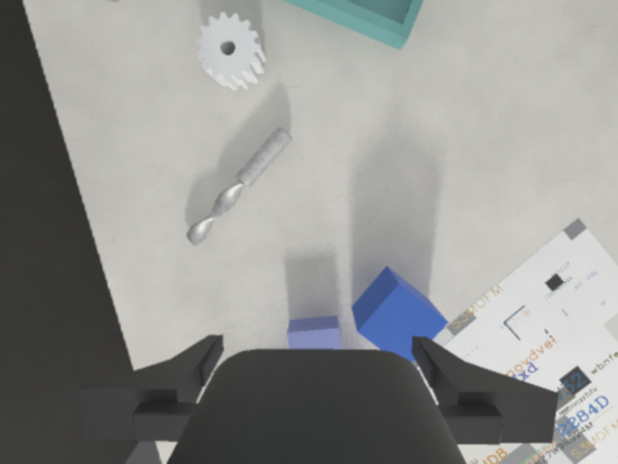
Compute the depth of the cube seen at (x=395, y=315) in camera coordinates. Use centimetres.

~18.1 centimetres

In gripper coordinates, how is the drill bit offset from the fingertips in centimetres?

4.0 centimetres left / 7.1 centimetres up / 5.2 centimetres forward

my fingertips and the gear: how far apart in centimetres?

~15.4 centimetres

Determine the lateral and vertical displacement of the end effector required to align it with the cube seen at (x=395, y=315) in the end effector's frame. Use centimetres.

4.1 centimetres right / 0.1 centimetres up

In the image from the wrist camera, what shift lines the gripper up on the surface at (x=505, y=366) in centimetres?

12.0 centimetres right / 4.8 centimetres down

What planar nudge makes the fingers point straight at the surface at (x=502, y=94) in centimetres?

10.3 centimetres right / 11.7 centimetres up

